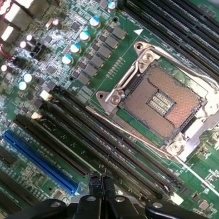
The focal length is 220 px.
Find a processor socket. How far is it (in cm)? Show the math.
Location: (159, 104)
Edge pixels: (122, 77), (208, 130)
Size in pixels = √((208 − 122)² + (130 − 77)²) = 101 px
Actual size ≈ 8.7 cm
Depth = focal length × actual size ÷ size in pixels = 220 × 8.7 ÷ 101 = 19.0 cm
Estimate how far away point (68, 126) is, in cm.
21.1
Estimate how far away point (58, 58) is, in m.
0.210
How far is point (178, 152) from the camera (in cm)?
19.8
